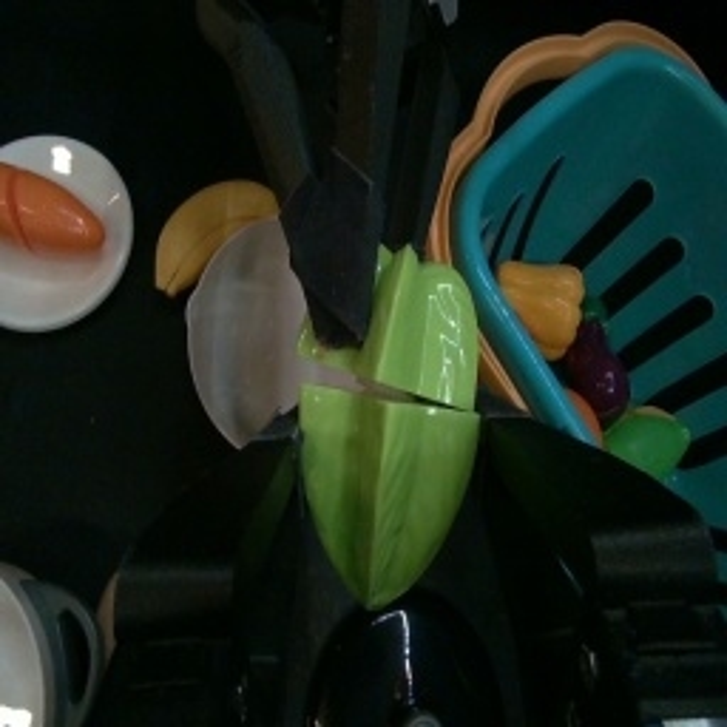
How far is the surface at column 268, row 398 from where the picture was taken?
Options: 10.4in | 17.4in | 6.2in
10.4in
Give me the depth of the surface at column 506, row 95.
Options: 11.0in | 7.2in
7.2in
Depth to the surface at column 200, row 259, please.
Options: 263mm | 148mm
263mm
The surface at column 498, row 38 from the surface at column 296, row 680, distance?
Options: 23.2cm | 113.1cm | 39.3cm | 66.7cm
39.3cm
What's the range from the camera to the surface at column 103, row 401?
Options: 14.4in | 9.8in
9.8in
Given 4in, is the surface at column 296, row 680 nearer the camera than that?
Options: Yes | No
No
